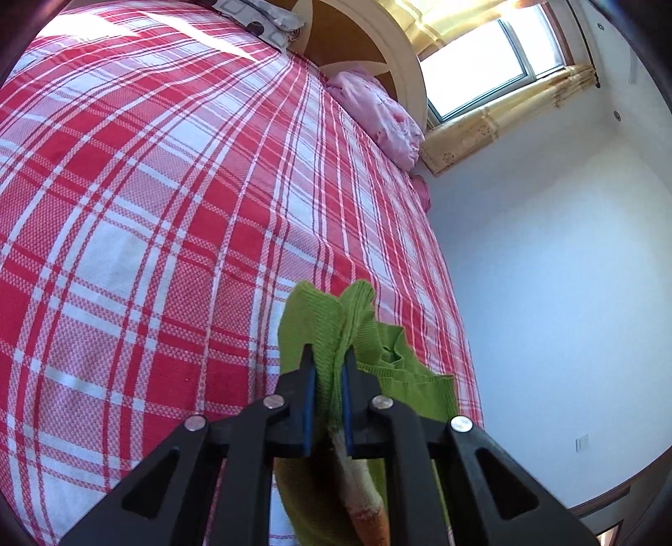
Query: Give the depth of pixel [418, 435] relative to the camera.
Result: about 61 millimeters
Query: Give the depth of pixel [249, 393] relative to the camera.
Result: about 163 millimeters
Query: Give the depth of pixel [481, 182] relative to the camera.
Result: about 1771 millimeters
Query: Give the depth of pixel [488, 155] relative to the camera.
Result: about 1531 millimeters
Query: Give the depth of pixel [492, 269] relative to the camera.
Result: about 1572 millimeters
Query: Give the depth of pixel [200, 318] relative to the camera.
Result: about 158 millimeters
